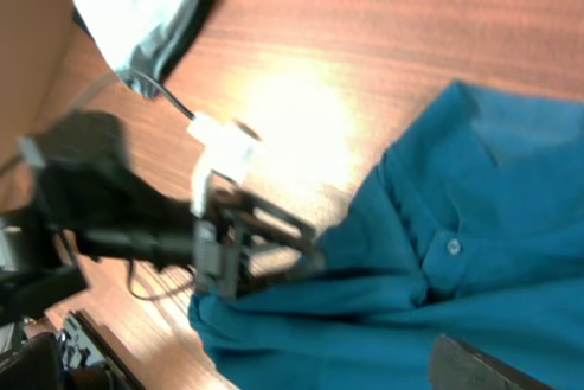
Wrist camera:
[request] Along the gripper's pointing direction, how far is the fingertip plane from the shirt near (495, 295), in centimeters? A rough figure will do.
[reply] Roughly 18 cm.
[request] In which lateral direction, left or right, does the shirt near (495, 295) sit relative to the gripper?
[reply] Right.
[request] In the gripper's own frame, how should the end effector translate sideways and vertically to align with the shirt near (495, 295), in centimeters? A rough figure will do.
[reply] Right 19 cm / down 11 cm.
